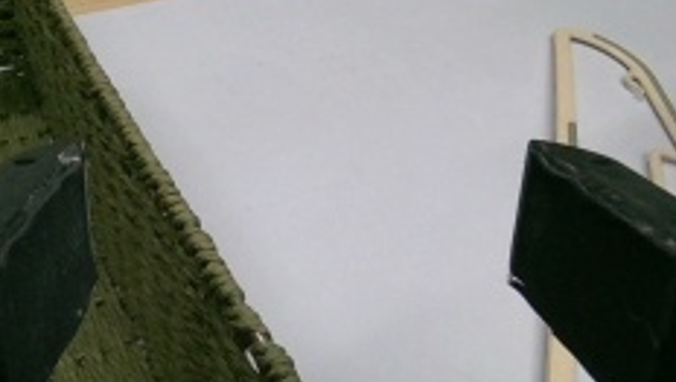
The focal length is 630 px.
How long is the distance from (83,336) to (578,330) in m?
0.23

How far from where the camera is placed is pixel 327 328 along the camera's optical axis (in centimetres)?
29.3

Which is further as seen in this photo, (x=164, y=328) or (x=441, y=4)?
(x=441, y=4)

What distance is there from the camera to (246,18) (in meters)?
0.48

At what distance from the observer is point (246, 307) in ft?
0.50

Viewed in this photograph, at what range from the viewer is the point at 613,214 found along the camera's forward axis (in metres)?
0.09

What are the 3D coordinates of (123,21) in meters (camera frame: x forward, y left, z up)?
(0.452, 0.159, 0.126)

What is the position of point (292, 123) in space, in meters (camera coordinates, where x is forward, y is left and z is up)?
(0.396, 0.029, 0.042)

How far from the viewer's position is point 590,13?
0.56 m

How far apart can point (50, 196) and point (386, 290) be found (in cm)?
24.4

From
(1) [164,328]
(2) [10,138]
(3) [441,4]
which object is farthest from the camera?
(3) [441,4]

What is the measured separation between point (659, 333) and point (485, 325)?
9.38 inches

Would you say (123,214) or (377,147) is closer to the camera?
(123,214)

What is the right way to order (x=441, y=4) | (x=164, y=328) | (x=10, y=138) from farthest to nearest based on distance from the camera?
(x=441, y=4) > (x=10, y=138) > (x=164, y=328)

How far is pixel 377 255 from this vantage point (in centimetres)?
33.0

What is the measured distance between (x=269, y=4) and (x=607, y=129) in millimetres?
262

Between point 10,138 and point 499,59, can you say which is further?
point 499,59

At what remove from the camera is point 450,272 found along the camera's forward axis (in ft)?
1.08

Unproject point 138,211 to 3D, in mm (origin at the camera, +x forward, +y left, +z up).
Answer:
(204, 66, -7)

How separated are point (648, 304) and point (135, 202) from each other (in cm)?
16.2

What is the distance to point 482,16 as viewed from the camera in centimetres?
53.0

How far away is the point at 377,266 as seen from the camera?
325mm

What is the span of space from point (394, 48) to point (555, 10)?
0.17 meters
